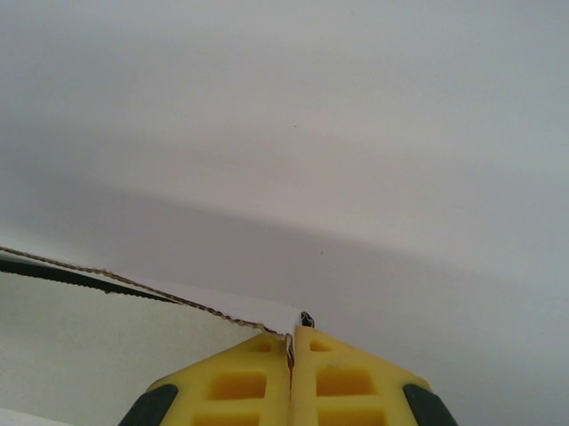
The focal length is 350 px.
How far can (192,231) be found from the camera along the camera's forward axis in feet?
0.77

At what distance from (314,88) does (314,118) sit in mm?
34

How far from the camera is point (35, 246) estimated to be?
0.774ft

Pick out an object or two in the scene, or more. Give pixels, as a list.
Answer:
- box (116, 351)

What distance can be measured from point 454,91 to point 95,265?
0.978 feet

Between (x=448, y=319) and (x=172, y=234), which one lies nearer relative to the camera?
(x=448, y=319)

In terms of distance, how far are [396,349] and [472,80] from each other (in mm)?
227

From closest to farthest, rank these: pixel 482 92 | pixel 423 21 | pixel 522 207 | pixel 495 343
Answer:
pixel 495 343, pixel 522 207, pixel 482 92, pixel 423 21

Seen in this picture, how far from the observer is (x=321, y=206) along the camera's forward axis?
0.776ft

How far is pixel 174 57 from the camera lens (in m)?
0.32

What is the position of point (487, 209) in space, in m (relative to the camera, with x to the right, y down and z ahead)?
(0.133, -0.002, 0.228)

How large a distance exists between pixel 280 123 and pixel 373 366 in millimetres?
228

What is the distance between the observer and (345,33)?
1.061 ft

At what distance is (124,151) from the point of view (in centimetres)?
27.1

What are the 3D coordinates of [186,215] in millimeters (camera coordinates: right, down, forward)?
(-69, 2, 240)

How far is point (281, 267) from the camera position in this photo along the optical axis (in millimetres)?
218

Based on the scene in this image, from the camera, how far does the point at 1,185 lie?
26.3 centimetres
